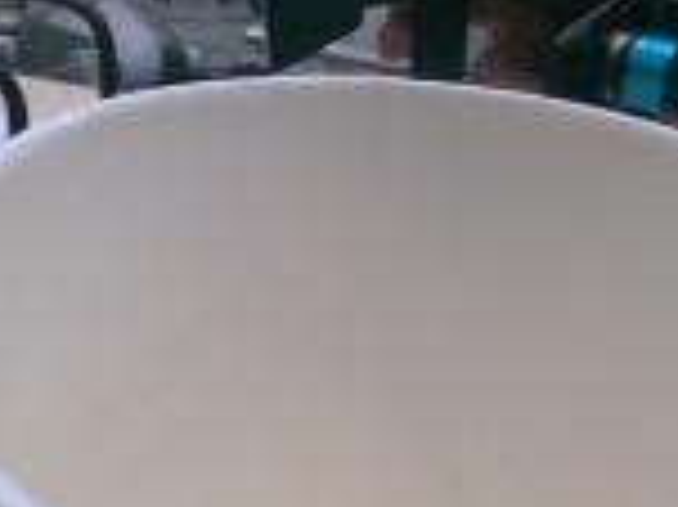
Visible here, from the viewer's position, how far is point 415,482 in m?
0.11

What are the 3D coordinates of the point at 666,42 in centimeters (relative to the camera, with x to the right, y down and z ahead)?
(6.7, -4.3, 20.2)

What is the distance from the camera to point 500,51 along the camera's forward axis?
0.951 feet

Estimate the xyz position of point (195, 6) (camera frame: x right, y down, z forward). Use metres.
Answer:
(-0.465, -0.796, 3.146)

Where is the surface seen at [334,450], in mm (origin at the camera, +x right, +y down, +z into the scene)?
(-1, 22, 106)

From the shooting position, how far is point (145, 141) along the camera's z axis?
0.09 m

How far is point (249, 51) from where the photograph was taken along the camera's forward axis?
9.134 feet

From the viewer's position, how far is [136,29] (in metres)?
2.08

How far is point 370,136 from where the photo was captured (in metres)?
0.10

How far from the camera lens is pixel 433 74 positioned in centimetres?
29.1

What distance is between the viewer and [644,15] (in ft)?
0.70

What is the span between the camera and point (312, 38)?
9.96 inches
